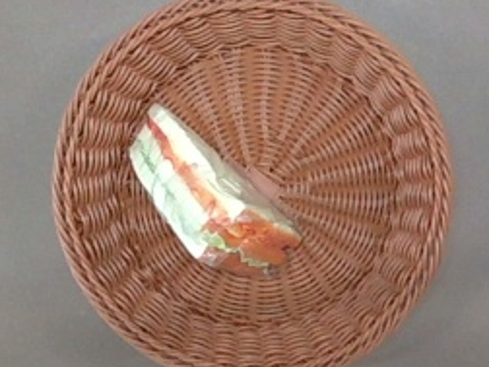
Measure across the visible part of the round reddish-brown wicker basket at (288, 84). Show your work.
Physical span: about 28.9 cm
Edge pixels: (56, 171), (449, 201)
Apparent span = sqrt((449 - 56)^2 + (201 - 171)^2) = 394 px
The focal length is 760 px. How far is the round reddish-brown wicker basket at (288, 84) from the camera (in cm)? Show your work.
Distance = focal length * physical span / apparent span = 760 * 28.9 / 394 = 55.7 cm
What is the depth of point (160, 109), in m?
0.563
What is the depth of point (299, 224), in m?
0.595
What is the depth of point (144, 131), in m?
0.573
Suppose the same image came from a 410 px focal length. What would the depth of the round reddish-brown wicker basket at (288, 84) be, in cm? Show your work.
Distance = focal length * physical span / apparent span = 410 * 28.9 / 394 = 30.1 cm
